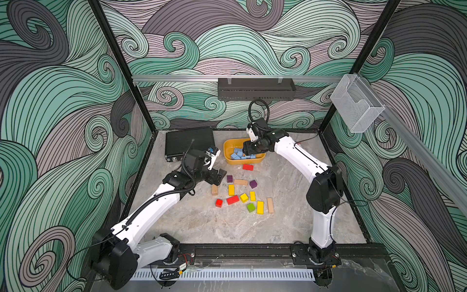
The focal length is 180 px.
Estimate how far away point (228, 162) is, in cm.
104.9
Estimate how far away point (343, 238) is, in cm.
79.5
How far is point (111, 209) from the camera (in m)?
0.836
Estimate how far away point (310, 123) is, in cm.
125.3
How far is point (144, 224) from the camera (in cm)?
44.1
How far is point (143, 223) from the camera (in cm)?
44.1
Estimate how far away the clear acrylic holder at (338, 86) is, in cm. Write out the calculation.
Actual size: about 14.4 cm
Edges: (330, 97), (345, 74)
Size in the image = sqrt((345 - 330)^2 + (97 - 74)^2) = 27 px
Depth = focal length * actual size / size in the image = 180 * 14.4 / 27 = 96.0 cm
